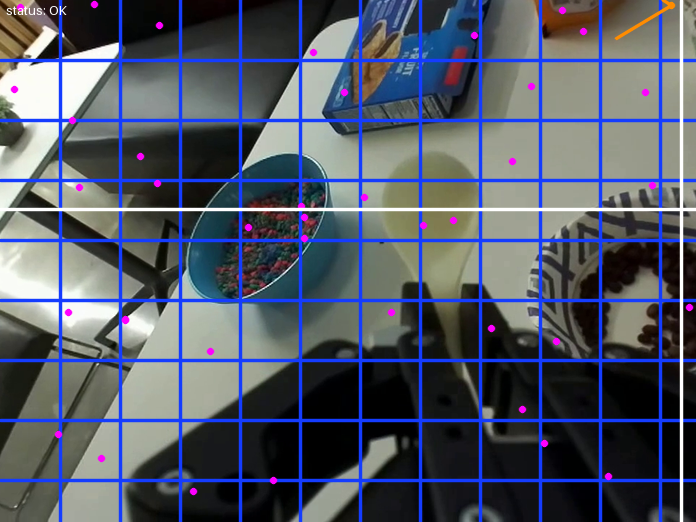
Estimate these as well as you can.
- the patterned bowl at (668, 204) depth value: 14 inches.
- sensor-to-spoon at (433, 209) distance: 7 inches.
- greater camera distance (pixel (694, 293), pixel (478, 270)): Pixel (478, 270).
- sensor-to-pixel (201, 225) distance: 23 inches.
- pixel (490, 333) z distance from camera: 5 inches.
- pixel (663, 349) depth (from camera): 14 inches.
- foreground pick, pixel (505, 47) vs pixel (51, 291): Pixel (505, 47).
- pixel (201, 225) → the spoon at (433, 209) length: 17 inches.
